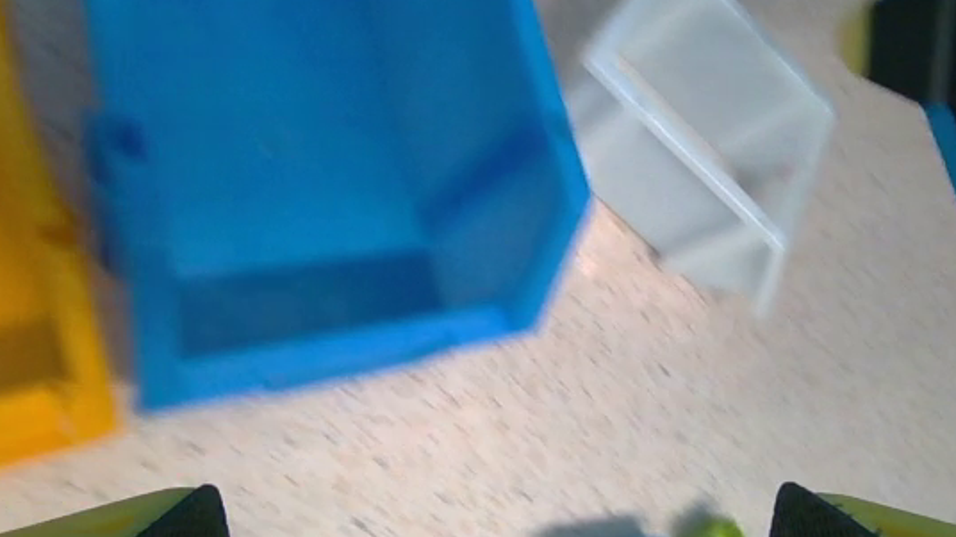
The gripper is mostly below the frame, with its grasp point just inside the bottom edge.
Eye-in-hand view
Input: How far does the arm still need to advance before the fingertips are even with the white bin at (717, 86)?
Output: 36.7 centimetres.
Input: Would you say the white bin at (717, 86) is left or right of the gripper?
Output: Right.
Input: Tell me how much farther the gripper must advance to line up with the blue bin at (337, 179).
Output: 23.8 centimetres.
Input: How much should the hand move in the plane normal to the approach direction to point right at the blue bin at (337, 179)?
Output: Left 7.6 centimetres and down 3.5 centimetres.
